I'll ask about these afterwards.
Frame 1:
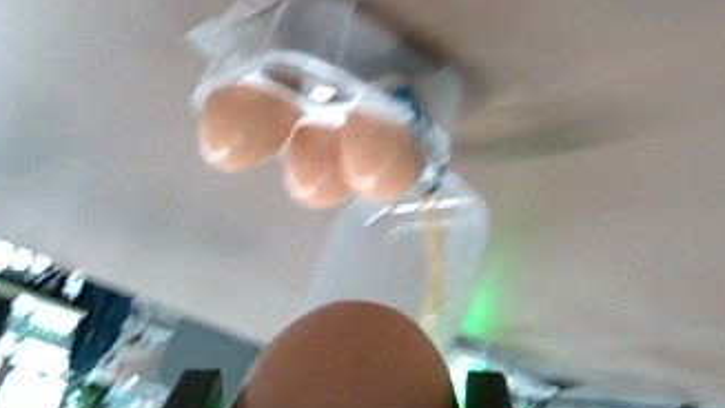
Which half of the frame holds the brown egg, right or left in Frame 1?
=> Left.
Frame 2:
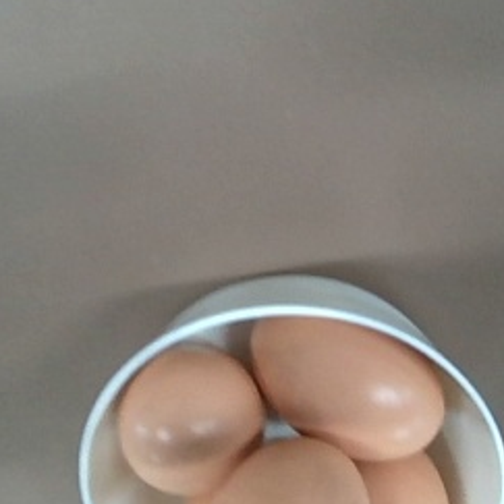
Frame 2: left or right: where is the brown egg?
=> Right.
